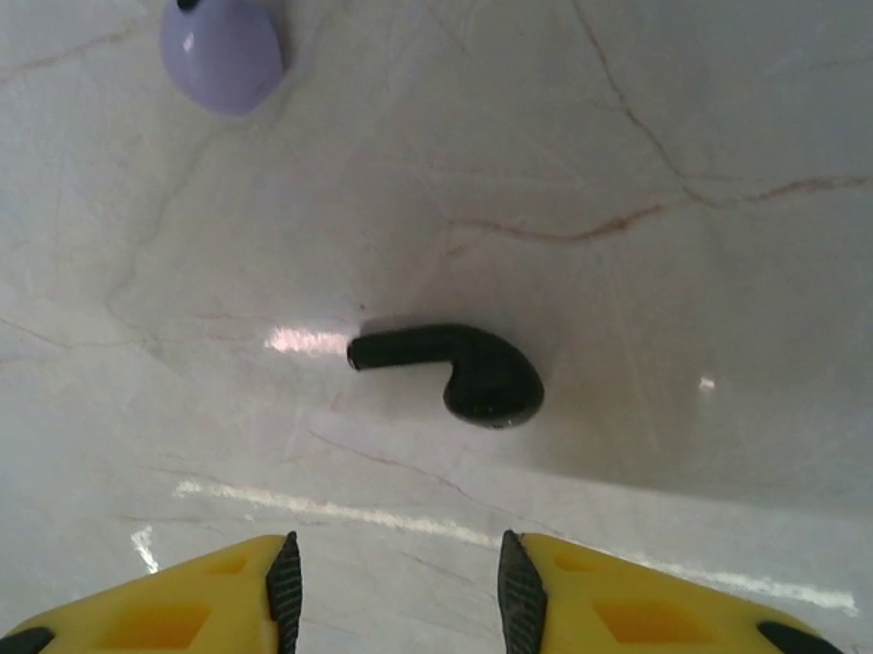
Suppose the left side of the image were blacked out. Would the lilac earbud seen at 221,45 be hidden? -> yes
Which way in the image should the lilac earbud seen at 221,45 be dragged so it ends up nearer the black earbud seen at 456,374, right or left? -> right
